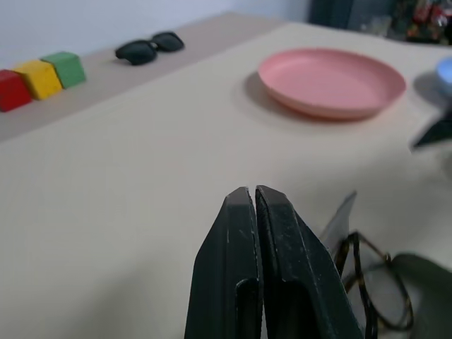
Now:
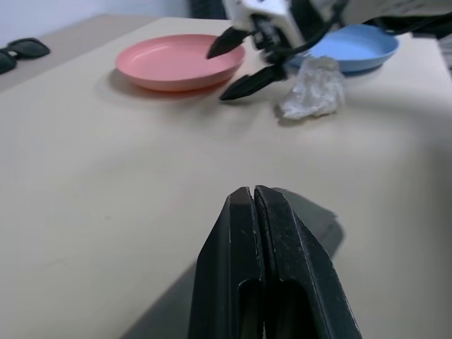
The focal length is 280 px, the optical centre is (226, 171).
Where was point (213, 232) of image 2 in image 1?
on the gripper
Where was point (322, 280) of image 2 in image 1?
on the gripper
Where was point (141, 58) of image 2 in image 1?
[280, 70]
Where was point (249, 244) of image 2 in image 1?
on the gripper
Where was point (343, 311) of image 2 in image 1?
on the gripper
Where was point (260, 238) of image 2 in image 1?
on the gripper
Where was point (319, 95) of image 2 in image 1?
out of view
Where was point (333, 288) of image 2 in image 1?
on the gripper
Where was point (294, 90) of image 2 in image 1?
out of view
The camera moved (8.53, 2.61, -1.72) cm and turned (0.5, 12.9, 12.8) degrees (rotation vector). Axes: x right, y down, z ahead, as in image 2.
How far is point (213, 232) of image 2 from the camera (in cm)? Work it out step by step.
In image 1: it moves with the camera, so can't triangulate
Depth by eye ≈ 7.2 cm
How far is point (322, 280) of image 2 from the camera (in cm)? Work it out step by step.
In image 1: it moves with the camera, so can't triangulate
Depth by eye ≈ 5.9 cm
